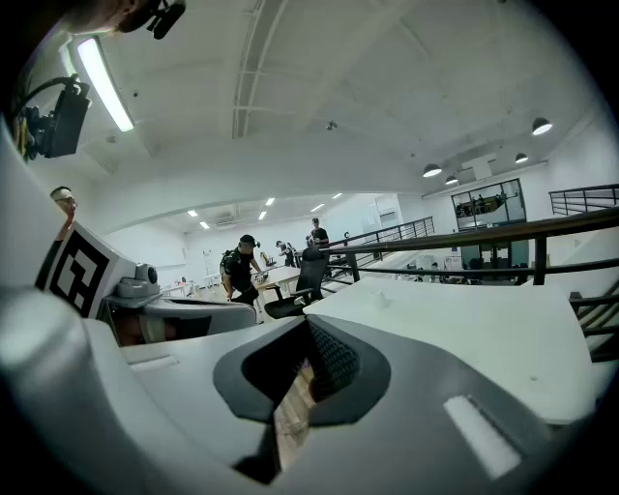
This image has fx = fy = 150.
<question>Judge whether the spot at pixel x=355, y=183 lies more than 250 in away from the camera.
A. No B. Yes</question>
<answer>A</answer>
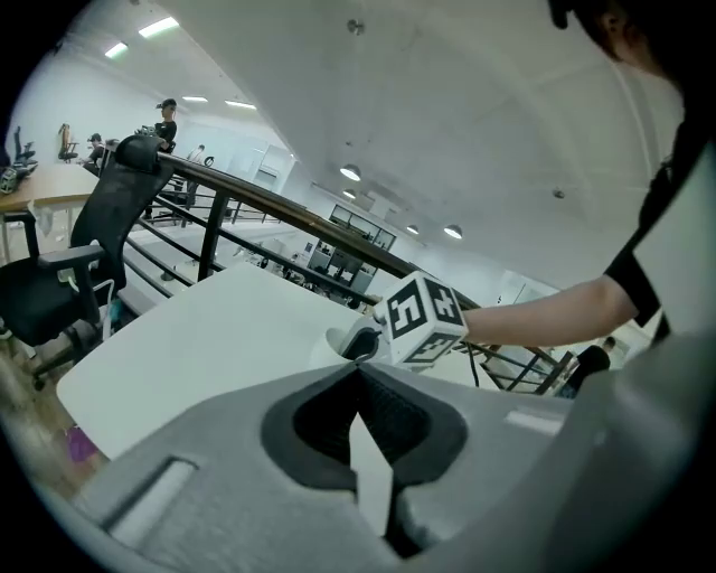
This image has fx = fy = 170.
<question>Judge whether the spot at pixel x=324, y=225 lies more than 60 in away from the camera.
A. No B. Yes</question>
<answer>A</answer>
